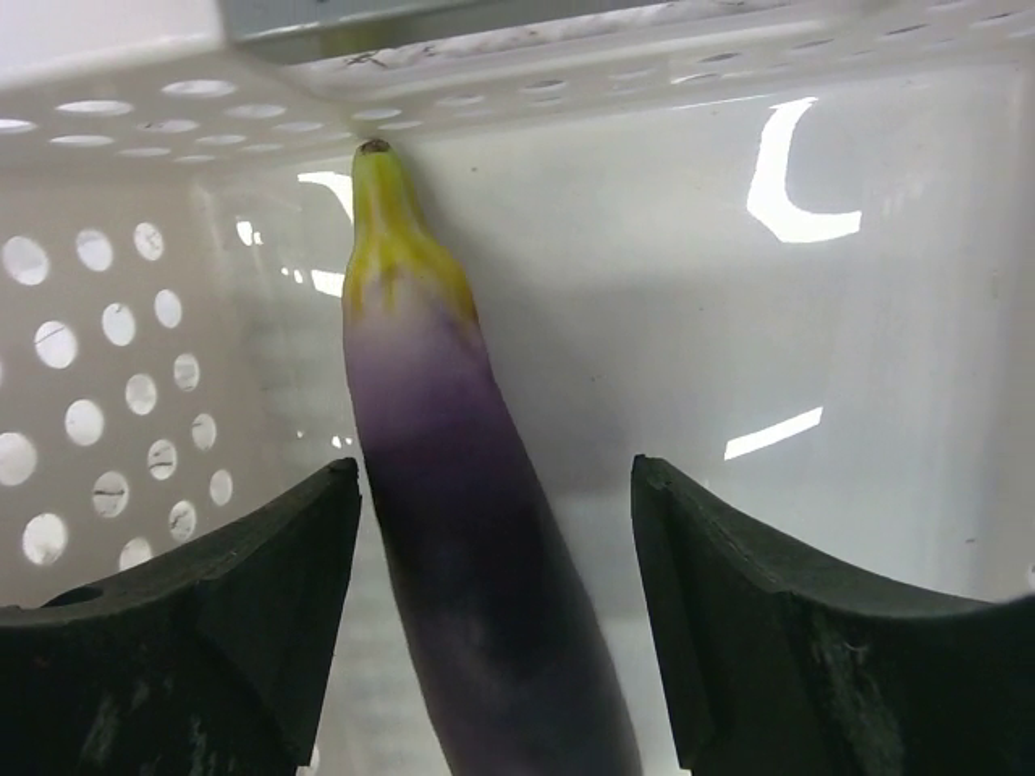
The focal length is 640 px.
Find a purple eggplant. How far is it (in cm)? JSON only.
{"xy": [508, 650], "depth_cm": 12.7}
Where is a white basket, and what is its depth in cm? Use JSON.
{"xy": [738, 230], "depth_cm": 14.8}
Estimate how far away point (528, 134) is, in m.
0.144
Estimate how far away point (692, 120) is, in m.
0.140
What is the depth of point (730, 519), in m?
0.101
